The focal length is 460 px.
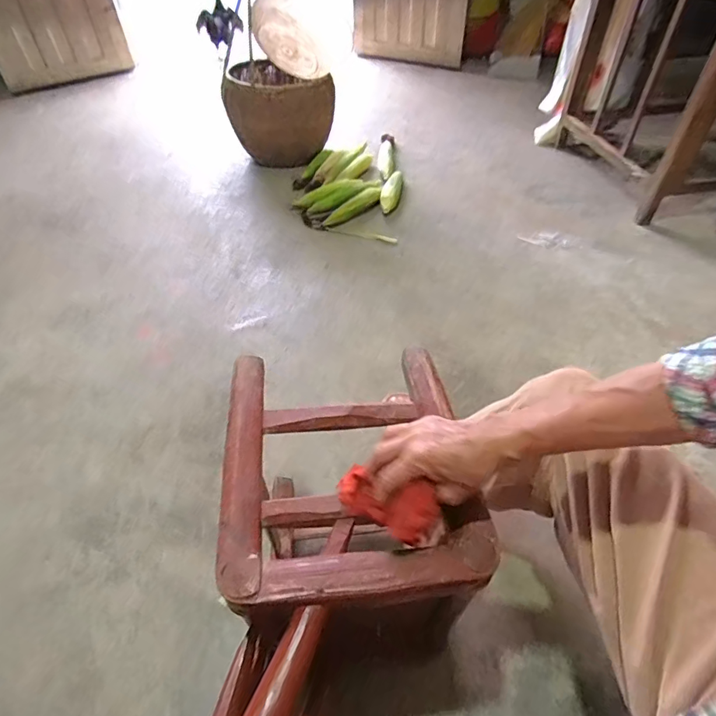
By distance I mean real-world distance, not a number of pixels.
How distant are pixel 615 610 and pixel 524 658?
1.097 ft

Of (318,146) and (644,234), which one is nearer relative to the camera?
(644,234)

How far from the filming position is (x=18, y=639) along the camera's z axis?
74.4cm

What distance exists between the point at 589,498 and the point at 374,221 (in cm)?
126.0

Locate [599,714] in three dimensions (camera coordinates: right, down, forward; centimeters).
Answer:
(34.7, 51.2, 66.8)

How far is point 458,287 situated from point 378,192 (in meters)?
0.485

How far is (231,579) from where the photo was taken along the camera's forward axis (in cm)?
41.7

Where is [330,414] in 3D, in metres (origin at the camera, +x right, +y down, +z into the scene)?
(-0.033, 0.068, 0.559)

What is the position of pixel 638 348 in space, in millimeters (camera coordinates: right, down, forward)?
(705, -24, 1168)

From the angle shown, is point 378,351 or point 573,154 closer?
point 378,351

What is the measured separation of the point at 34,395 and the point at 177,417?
14.90 inches

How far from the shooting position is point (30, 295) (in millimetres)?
1412

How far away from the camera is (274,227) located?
1561 mm

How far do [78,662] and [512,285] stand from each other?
1.278 m

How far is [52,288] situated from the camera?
142.5cm

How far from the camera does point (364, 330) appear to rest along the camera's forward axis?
1193mm

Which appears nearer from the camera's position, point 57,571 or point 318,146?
point 57,571

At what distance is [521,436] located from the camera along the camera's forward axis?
1.305 ft

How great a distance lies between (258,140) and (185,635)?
171.6cm

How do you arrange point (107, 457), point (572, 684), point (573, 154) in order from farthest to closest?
1. point (573, 154)
2. point (107, 457)
3. point (572, 684)

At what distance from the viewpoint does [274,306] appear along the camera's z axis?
130.2 centimetres

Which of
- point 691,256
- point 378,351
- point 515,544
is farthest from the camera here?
point 691,256

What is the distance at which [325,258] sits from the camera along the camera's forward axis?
1.567 m
